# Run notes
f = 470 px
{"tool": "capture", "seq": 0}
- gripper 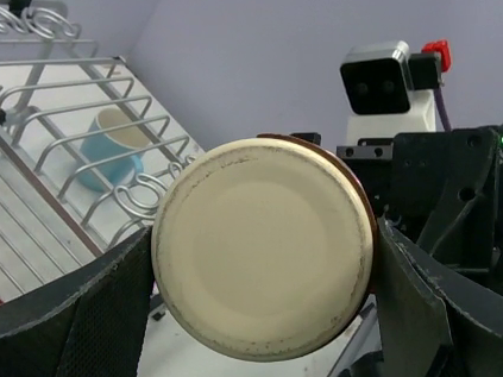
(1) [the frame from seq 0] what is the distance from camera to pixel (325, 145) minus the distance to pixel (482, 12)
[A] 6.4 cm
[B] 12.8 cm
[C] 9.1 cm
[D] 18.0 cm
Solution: D
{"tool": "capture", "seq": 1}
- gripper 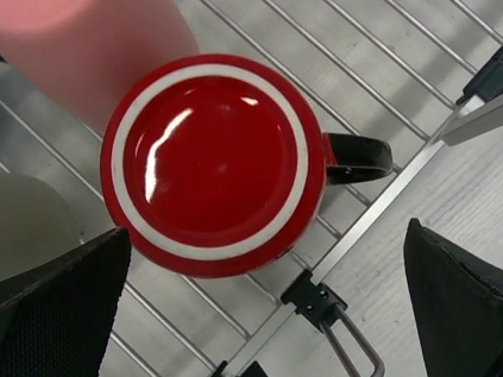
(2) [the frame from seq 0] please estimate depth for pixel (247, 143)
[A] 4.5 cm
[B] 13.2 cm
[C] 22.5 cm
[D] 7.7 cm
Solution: B
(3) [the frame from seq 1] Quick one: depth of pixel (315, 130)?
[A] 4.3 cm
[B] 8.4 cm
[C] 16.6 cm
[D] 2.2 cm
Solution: C
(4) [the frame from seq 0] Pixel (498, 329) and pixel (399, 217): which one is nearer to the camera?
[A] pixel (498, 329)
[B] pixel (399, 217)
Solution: A
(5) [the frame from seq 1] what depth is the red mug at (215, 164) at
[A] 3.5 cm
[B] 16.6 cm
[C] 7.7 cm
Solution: B
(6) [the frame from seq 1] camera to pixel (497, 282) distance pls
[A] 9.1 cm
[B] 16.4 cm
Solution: A
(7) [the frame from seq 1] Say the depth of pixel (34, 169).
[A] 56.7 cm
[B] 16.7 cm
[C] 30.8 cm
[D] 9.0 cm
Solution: C
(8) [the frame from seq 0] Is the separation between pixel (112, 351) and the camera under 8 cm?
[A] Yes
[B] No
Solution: B
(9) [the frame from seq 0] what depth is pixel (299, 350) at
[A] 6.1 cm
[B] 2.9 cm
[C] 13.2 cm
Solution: C
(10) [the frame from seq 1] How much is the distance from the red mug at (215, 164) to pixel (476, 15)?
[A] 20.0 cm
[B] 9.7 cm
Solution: A
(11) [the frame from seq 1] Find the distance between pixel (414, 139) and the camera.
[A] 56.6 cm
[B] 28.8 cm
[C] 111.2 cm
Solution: B
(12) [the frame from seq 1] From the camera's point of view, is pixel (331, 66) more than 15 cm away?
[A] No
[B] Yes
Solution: B
